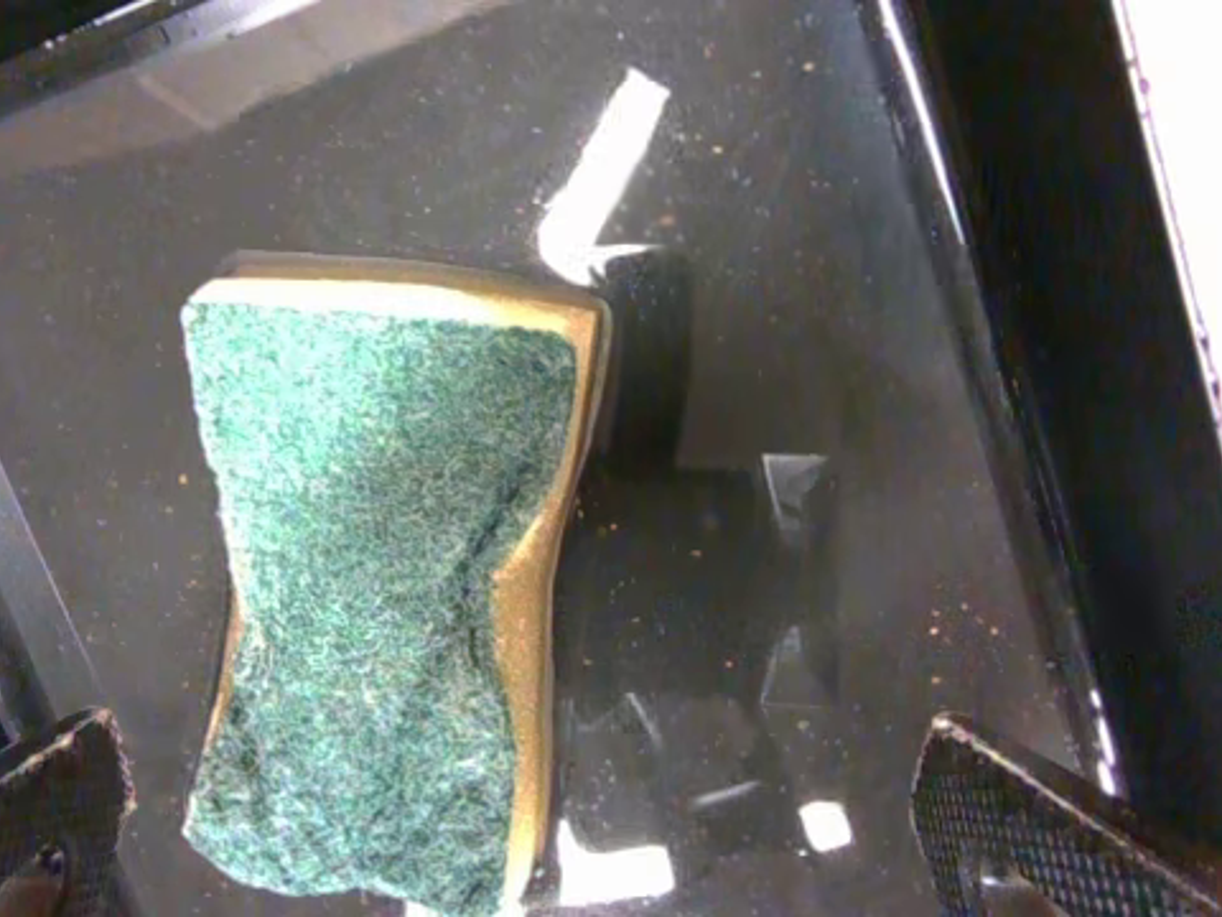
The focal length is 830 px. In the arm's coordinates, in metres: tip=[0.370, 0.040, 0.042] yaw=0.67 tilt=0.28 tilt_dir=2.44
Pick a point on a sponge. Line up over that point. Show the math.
Sponge: pixel (388, 587)
Where the gripper would land: (527, 665)
Offset right in the image ≈ -0.019 m
Offset up in the image ≈ 0.013 m
Image right, in the arm's axes = (cos(yaw), sin(yaw)) = (cos(0.67), sin(0.67)) = (0.784, 0.621)
Image up, in the arm's axes = (-sin(yaw), cos(yaw)) = (-0.621, 0.784)
Move = offset right × image right + offset up × image up = -0.019 × (0.784, 0.621) + 0.013 × (-0.621, 0.784) = (-0.023, -0.002) m
Goal = tip + move = (0.370, 0.040) + (-0.023, -0.002) = (0.347, 0.038) m
Distance to move = √((-0.023)² + (-0.002)²) = 0.023 m
Lined up before the move (within 0.02 m)? 0.023 ≥ 0.02, so no
